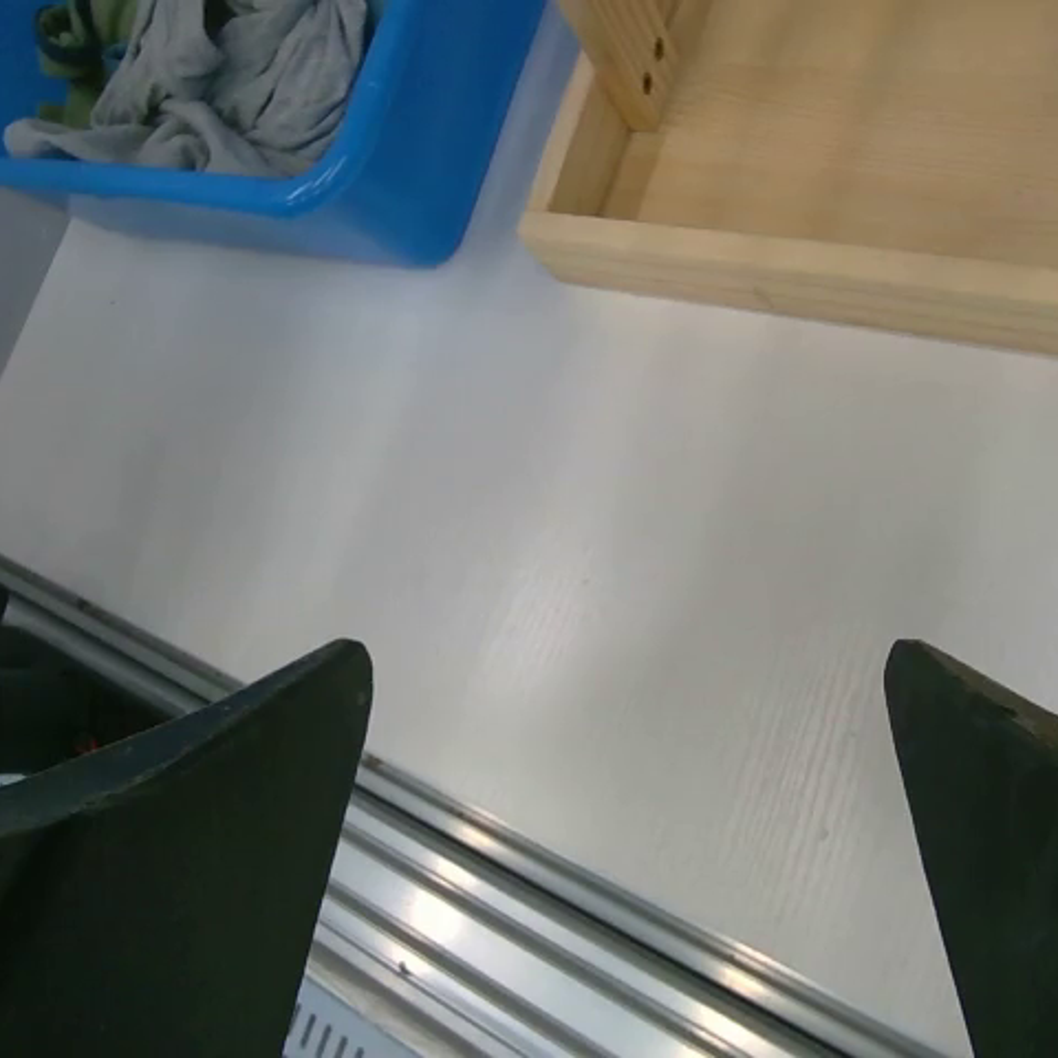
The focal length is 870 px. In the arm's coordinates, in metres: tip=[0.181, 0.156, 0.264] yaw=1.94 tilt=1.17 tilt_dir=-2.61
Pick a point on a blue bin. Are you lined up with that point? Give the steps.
Blue bin: pixel (391, 192)
Going straight down, the gripper lands at: (843, 727)
Offset right in the picture ≈ -0.203 m
Offset up in the picture ≈ 0.268 m
Picture right, in the arm's axes = (cos(yaw), sin(yaw)) = (cos(1.94), sin(1.94)) = (-0.361, 0.933)
Picture up, in the arm's axes = (-sin(yaw), cos(yaw)) = (-0.933, -0.361)
Move = offset right · picture right + offset up · picture up = -0.203 · (-0.361, 0.933) + 0.268 · (-0.933, -0.361) = (-0.177, -0.286) m
Goal = tip + move = (0.181, 0.156) + (-0.177, -0.286) = (0.004, -0.130) m
Length of the move = √((-0.177)² + (-0.286)²) = 0.336 m
Lined up (within 0.02 m)? 0.336 ≥ 0.02, so no
